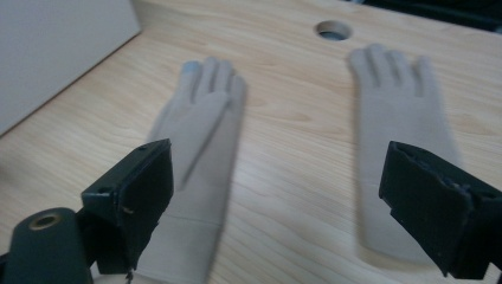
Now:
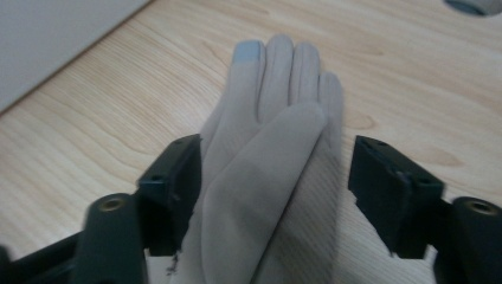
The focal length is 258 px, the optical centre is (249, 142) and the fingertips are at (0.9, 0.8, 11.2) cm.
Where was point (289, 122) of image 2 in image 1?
[207, 102]
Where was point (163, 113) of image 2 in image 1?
[138, 106]
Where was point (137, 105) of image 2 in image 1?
[121, 103]
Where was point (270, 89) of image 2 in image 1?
[201, 86]
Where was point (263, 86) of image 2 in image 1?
[198, 86]
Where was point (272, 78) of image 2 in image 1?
[204, 81]
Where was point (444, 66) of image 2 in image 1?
[310, 69]
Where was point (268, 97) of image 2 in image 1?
[199, 91]
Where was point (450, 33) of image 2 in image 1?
[317, 51]
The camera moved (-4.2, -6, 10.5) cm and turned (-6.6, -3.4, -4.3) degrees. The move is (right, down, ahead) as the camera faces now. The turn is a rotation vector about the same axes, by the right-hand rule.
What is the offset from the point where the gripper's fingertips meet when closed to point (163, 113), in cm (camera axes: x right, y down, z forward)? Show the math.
Same point in image 1: (138, 106)
Lens distortion: small
Without the rotation = (138, 106) rotated by (6.6, 3.4, 4.3) degrees = (157, 69)
Parallax in y = 69 - 113 = -44 px
Pixels from centre = 69 - 142 = -73 px
Depth = (focal length × move down - pixels from centre × move ahead) / parallax = (258 × (-6) - (-73) × 10.5) / (-44) = (-1548 - (-766.5)) / (-44) = -781.5 / (-44) = 17.8 cm
Right of the camera = (x - centre x) × depth / focal length = (163 - 249) × 17.8 / 258 = -5.9 cm
Down from the camera = (y - centre y) × depth / focal length = (113 - 142) × 17.8 / 258 = -2.0 cm
Offset = (right, down, depth) - fingertips = (-5.9, -2.0, 17.8) - (0.9, 0.8, 11.2) = (-6.8, -2.8, 6.6) cm
Is that point where the fingertips would close? no
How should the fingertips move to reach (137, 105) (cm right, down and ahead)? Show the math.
Same point in image 1: (121, 103)
Lens distortion: small
Without the rotation = (121, 103) rotated by (6.6, 3.4, 4.3) degrees = (141, 64)
Parallax in y = 64 - 105 = -41 px
Pixels from centre = 64 - 142 = -78 px
Depth = (focal length × move down - pixels from centre × move ahead) / parallax = (258 × (-6) - (-78) × 10.5) / (-41) = (-1548 - (-819)) / (-41) = -729 / (-41) = 17.8 cm
Right of the camera = (x - centre x) × depth / focal length = (137 - 249) × 17.8 / 258 = -7.7 cm
Down from the camera = (y - centre y) × depth / focal length = (105 - 142) × 17.8 / 258 = -2.6 cm
Offset = (right, down, depth) - fingertips = (-7.7, -2.6, 17.8) - (0.9, 0.8, 11.2) = (-8.6, -3.4, 6.6) cm
Is that point where the fingertips would close? no
